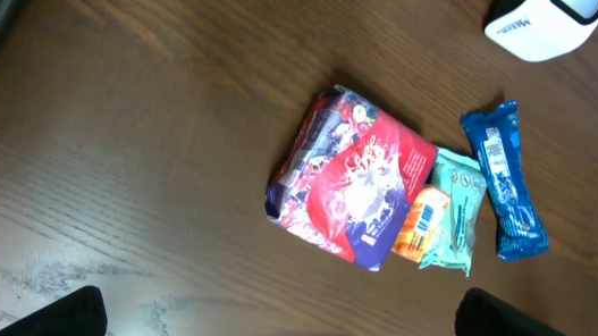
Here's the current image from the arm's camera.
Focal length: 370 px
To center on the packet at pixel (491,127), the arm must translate right.
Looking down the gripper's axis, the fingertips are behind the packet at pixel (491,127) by 30.6 cm.
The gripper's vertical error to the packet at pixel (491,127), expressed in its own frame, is 5.2 cm down.
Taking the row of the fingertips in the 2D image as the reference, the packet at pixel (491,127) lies above it.
